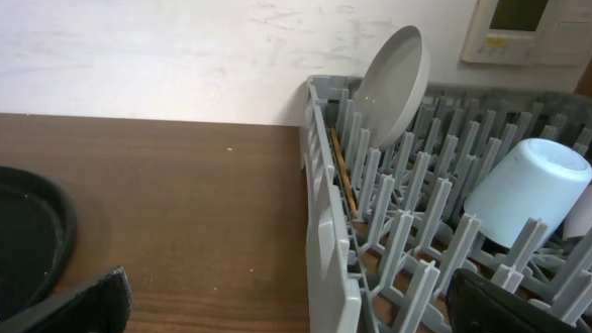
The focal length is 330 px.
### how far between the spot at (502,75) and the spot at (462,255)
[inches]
about 18.2 inches

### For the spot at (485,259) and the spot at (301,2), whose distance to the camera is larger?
the spot at (301,2)

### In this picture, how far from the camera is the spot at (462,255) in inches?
about 10.7 inches

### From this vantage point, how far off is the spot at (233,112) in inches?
about 23.8 inches

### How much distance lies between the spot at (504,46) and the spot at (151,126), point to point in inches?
about 24.6 inches

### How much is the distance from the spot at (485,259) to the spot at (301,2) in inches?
about 17.3 inches

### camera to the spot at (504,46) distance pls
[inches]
about 21.9 inches

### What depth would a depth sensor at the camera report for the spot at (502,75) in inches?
about 23.3 inches

